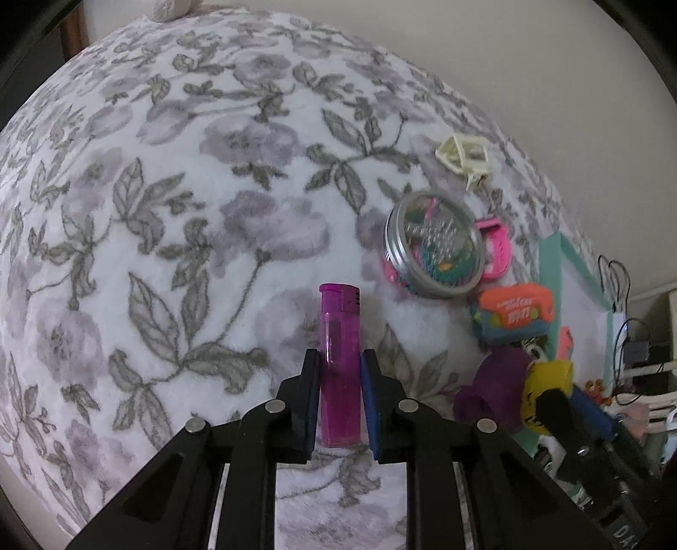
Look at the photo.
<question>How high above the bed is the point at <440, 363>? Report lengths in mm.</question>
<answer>~0 mm</answer>
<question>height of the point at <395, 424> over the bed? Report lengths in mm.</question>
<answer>~65 mm</answer>
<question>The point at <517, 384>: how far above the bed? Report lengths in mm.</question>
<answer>~53 mm</answer>
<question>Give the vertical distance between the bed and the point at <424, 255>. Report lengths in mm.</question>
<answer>~26 mm</answer>
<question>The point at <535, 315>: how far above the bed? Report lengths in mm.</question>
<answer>~33 mm</answer>
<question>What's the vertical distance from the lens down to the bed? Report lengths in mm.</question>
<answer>~139 mm</answer>
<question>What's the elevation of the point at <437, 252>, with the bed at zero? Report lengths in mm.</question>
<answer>~26 mm</answer>
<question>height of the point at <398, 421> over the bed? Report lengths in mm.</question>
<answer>~65 mm</answer>
